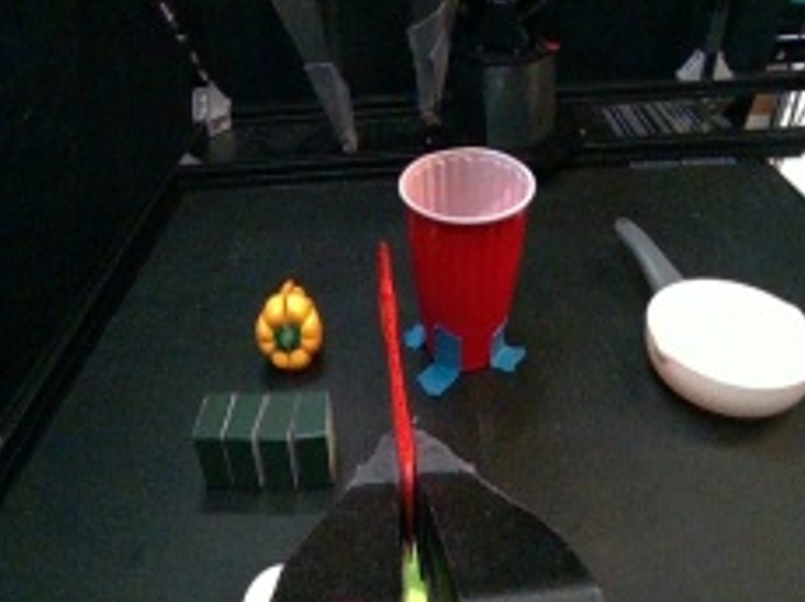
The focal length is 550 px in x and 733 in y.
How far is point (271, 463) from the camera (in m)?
0.36
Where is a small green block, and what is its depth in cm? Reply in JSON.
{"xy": [313, 425], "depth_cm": 35.8}
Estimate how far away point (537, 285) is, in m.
0.50
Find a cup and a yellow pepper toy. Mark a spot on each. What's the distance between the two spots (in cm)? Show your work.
Cup: pixel (491, 197), depth ≈ 43.3 cm
Yellow pepper toy: pixel (288, 330), depth ≈ 43.2 cm
Offset in the image plane ≈ 17.8 cm
Depth offset = 43.3 - 43.2 = 0.1 cm
Total distance = sqrt(offset in the image plane^2 + depth offset^2) = sqrt(17.8^2 + 0.1^2) = 17.8 cm
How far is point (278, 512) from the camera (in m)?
0.36
